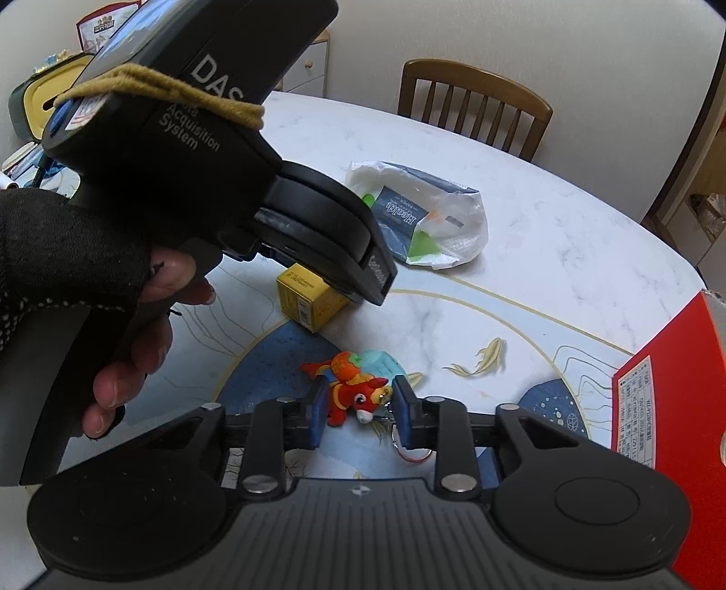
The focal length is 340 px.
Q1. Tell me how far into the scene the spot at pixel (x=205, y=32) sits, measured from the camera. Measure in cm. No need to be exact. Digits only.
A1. 5

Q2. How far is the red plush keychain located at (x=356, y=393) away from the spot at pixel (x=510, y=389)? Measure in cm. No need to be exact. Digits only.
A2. 11

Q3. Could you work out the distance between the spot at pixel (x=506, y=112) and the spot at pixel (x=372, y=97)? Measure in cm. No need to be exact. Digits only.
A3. 46

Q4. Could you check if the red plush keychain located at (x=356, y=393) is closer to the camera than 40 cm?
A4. Yep.

